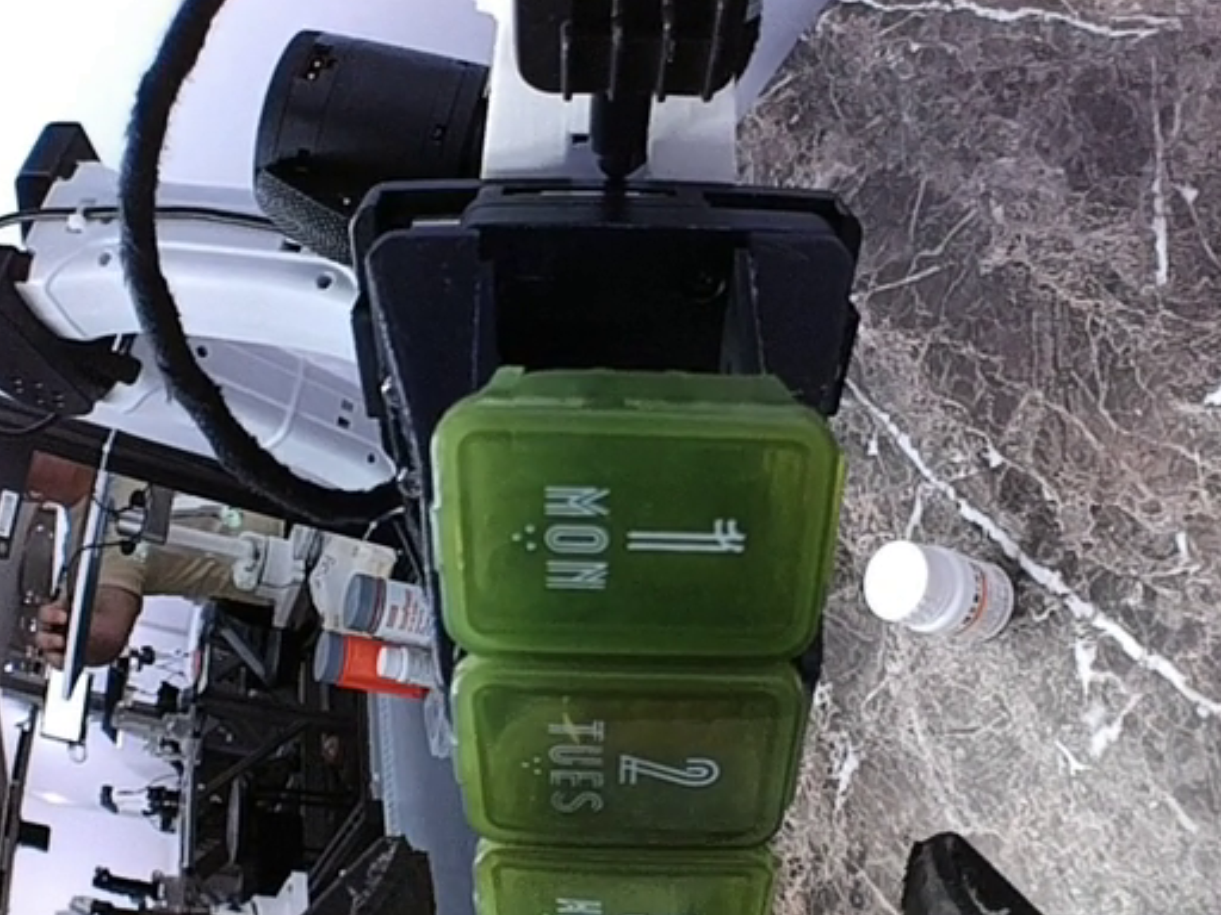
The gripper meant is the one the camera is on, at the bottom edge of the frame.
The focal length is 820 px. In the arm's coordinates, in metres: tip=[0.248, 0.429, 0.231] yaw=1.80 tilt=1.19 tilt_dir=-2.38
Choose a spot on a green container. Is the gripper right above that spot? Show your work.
Green container: pixel (561, 911)
Spot straight below the gripper: (670, 880)
Gap right in the picture ≈ -0.013 m
Gap up in the picture ≈ -0.005 m
Picture right, in the arm's axes = (cos(yaw), sin(yaw)) = (cos(1.80), sin(1.80)) = (-0.227, 0.974)
Picture up, in the arm's axes = (-sin(yaw), cos(yaw)) = (-0.974, -0.227)
Move = gap right × picture right + gap up × picture up = -0.013 × (-0.227, 0.974) + (-0.005) × (-0.974, -0.227) = (0.008, -0.012) m
New position = tip + move = (0.248, 0.429) + (0.008, -0.012) = (0.256, 0.417) m
Length of the move = √(0.008² + (-0.012)²) = 0.014 m
Lined up (within 0.02 m)? 0.014 < 0.02, so yes
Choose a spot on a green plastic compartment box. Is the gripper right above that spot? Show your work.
Green plastic compartment box: pixel (626, 513)
Spot straight below the gripper: (670, 880)
Gap right in the picture ≈ 0.024 m, after correcting for the viewing angle (in raw pixels, the point is left of the landing spot)
Gap up in the picture ≈ 0.036 m
Picture right, in the arm's axes = (cos(yaw), sin(yaw)) = (cos(1.80), sin(1.80)) = (-0.227, 0.974)
Picture up, in the arm's axes = (-sin(yaw), cos(yaw)) = (-0.974, -0.227)
Move = gap right × picture right + gap up × picture up = 0.024 × (-0.227, 0.974) + 0.036 × (-0.974, -0.227) = (-0.041, 0.015) m
New position = tip + move = (0.248, 0.429) + (-0.041, 0.015) = (0.207, 0.444) m
Length of the move = √((-0.041)² + 0.015²) = 0.044 m
Lined up (within 0.02 m)? 0.044 ≥ 0.02, so no
